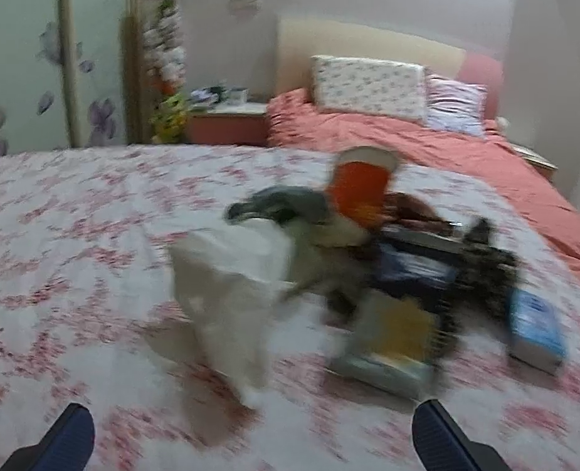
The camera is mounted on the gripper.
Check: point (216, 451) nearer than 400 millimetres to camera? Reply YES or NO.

YES.

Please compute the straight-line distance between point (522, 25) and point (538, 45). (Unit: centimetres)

Roughly 19.9 centimetres.

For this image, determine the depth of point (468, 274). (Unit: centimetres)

Roughly 28.5 centimetres.

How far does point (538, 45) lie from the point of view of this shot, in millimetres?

Roughly 2091 millimetres.

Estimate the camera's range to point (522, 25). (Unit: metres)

Roughly 2.030 metres.

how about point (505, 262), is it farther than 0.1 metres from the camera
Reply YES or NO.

YES.

